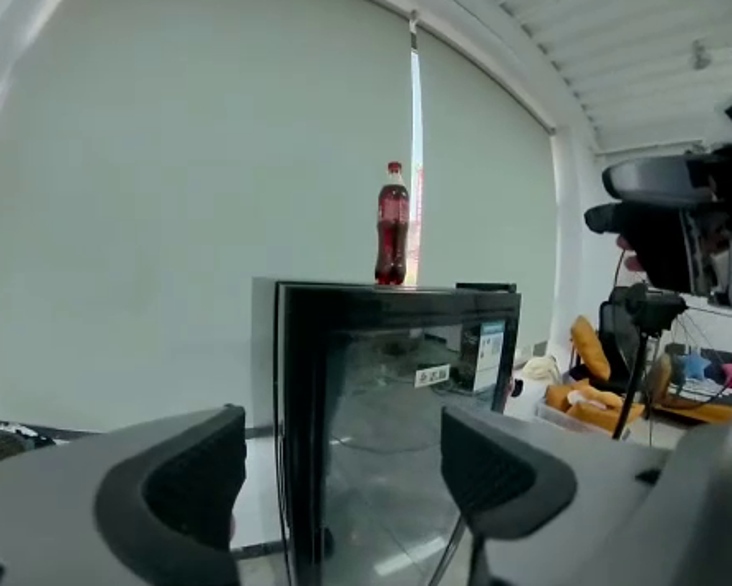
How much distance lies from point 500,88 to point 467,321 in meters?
1.961

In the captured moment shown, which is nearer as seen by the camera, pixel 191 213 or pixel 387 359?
pixel 387 359

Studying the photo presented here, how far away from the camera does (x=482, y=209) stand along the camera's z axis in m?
1.242

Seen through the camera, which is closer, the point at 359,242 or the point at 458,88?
the point at 359,242

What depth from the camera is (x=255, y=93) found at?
633 millimetres

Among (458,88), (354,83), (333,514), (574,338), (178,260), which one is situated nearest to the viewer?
(333,514)

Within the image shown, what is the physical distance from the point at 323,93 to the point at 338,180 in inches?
13.57

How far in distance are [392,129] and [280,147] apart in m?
0.481

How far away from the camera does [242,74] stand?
1.967 ft

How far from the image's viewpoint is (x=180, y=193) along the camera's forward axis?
0.570 meters

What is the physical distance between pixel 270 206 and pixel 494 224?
3.897 feet

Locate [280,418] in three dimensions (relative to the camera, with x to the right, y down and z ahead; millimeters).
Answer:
(-76, 114, 201)

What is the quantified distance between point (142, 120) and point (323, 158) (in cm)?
59.4

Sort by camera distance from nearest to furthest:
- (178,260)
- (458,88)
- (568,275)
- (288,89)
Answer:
(178,260) < (288,89) < (458,88) < (568,275)

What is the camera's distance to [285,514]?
206mm

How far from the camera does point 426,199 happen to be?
3.380 feet

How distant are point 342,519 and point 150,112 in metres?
1.049

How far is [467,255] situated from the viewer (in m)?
1.201

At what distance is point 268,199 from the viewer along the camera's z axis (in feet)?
2.316

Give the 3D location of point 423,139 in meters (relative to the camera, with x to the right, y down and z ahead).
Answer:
(0.266, -0.685, 0.998)

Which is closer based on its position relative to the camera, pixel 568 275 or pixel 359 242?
pixel 359 242

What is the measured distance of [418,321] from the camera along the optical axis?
0.262 metres

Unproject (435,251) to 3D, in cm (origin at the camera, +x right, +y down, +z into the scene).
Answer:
(30.8, -18.6, 108.0)
